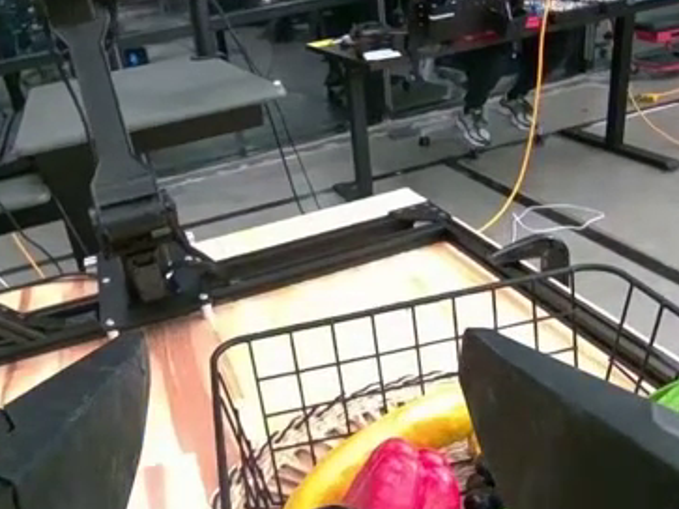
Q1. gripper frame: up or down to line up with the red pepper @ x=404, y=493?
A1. down

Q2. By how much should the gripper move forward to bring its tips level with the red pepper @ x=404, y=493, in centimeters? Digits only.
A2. 16.6

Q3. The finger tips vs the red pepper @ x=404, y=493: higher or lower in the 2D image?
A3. higher

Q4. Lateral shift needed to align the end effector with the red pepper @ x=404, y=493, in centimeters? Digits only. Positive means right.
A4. 7.0

